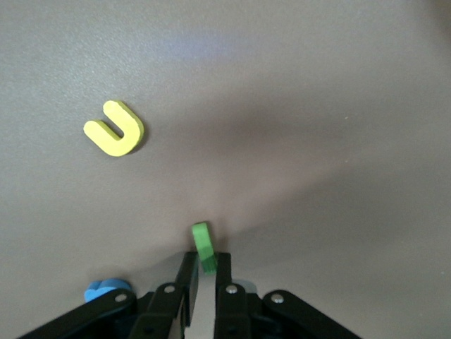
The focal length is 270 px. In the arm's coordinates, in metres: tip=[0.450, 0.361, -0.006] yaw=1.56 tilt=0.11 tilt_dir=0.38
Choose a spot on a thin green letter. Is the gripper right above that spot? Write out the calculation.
Thin green letter: at (205, 247)
Going straight down, the gripper lands at: (209, 270)
Offset right in the picture ≈ -0.002 m
Offset up in the picture ≈ 0.018 m
Picture right, in the arm's axes = (cos(yaw), sin(yaw)) = (cos(1.56), sin(1.56)) = (0.011, 1.000)
Picture up, in the arm's axes = (-sin(yaw), cos(yaw)) = (-1.000, 0.011)
Move = offset right · picture right + offset up · picture up = -0.002 · (0.011, 1.000) + 0.018 · (-1.000, 0.011) = (-0.018, -0.002) m
New position = tip + move = (0.450, 0.361) + (-0.018, -0.002) = (0.432, 0.359) m
Distance to move = √((-0.018)² + (-0.002)²) = 0.018 m
Lined up (within 0.02 m)? 0.018 < 0.02, so yes
